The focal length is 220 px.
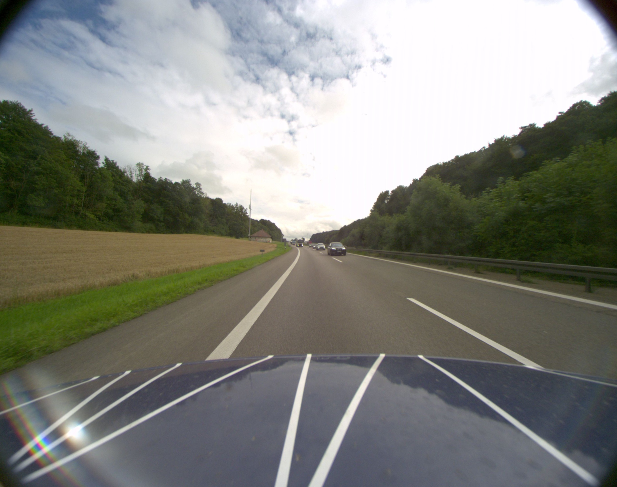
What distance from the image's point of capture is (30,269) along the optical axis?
11907 millimetres

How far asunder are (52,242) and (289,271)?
29489 millimetres

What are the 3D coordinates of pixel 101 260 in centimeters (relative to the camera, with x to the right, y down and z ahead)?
(-1650, 112, 1718)

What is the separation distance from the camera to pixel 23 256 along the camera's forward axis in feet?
50.1

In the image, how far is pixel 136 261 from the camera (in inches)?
720

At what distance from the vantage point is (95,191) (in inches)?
2379

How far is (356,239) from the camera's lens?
125 feet

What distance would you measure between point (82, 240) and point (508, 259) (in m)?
44.7

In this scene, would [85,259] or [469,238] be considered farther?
[85,259]

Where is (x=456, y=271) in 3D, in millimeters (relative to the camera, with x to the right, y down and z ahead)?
(7913, 1364, 11694)

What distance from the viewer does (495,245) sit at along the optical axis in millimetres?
11212

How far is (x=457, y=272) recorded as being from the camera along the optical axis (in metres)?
11.1

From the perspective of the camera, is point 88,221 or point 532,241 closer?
point 532,241

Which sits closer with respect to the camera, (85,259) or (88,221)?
(85,259)

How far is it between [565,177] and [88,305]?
20.0 meters

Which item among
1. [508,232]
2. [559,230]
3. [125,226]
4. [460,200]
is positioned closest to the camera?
[559,230]

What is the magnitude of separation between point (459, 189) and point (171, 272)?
2220cm

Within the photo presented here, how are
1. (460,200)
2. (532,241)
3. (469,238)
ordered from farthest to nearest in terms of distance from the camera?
1. (460,200)
2. (469,238)
3. (532,241)

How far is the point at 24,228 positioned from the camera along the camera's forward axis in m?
37.3

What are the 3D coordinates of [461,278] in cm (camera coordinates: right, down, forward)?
(641, 139, 915)

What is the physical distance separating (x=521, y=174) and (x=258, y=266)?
8728 cm

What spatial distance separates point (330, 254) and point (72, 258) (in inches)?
990

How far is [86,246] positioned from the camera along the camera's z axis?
78.3 ft
